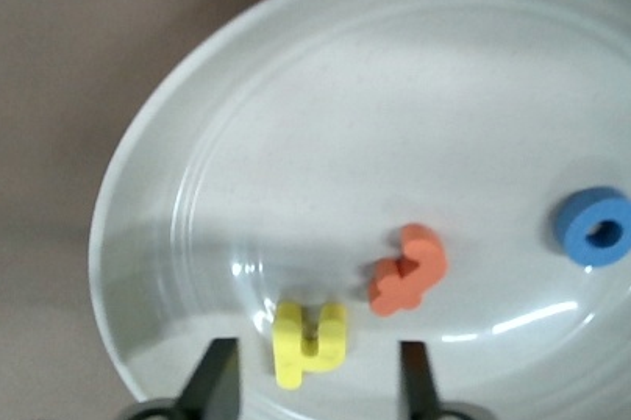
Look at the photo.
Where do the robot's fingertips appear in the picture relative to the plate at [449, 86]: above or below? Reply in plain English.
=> The robot's fingertips appear below the plate at [449, 86] in the picture.
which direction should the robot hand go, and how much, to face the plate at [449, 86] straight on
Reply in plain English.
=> Approximately 34 mm to the right and 78 mm up.
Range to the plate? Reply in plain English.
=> About 160 mm from the camera.
